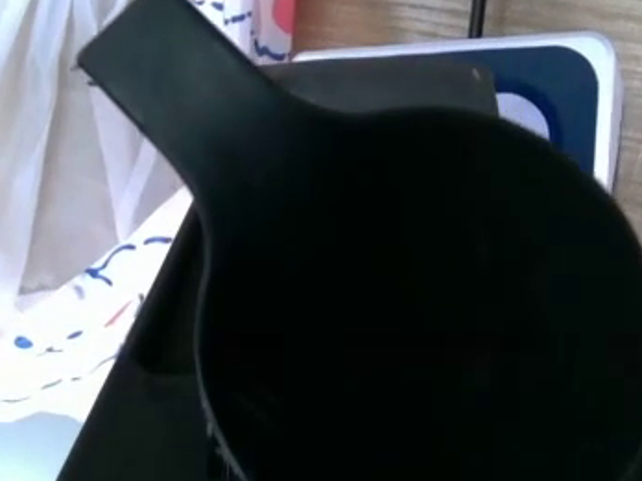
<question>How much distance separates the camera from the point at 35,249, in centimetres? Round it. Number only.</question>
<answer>32</answer>
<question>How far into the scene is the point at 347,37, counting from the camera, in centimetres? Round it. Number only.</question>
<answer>25</answer>
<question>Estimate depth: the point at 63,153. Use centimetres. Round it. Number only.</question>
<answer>31</answer>
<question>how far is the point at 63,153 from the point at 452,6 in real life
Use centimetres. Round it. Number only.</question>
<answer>21</answer>
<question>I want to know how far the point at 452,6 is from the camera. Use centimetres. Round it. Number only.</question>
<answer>23</answer>
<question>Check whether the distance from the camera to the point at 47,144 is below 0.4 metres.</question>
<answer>yes</answer>
